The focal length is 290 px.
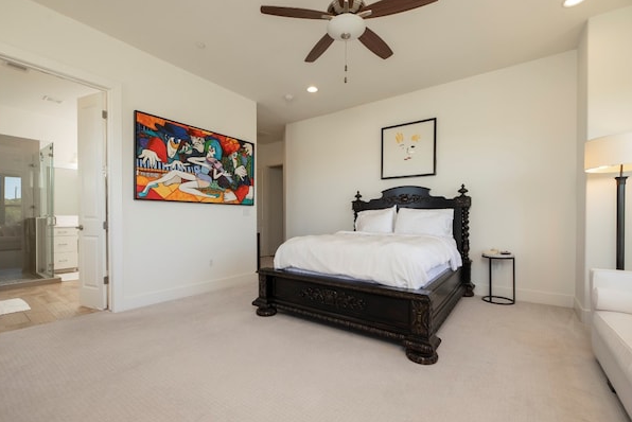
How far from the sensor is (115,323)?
2774 mm

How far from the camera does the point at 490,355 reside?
7.13ft

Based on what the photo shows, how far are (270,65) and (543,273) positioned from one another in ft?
13.7

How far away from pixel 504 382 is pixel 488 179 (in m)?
2.76

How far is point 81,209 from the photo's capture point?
339 cm

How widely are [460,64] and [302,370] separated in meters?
3.87

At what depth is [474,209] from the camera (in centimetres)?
396

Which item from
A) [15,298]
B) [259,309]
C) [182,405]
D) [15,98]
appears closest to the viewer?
[182,405]

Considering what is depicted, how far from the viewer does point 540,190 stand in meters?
3.55

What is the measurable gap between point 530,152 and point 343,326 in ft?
10.3

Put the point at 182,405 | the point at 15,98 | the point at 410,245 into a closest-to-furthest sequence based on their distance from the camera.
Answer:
the point at 182,405 < the point at 410,245 < the point at 15,98

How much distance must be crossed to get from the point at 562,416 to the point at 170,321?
304cm

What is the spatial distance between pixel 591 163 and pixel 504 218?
4.49 feet

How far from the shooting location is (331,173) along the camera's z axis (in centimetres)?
534

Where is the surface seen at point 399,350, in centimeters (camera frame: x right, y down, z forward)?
(65, 110, 226)

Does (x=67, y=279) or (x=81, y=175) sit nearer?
(x=81, y=175)

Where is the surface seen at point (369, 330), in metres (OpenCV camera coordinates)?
(0.44, 0.99, 2.39)

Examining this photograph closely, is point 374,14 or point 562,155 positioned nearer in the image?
point 374,14

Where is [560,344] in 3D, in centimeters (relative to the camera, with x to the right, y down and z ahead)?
(197, 108, 236)

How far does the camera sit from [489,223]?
385 cm

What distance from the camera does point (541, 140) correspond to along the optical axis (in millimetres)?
3564

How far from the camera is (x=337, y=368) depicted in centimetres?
198

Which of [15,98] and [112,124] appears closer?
[112,124]
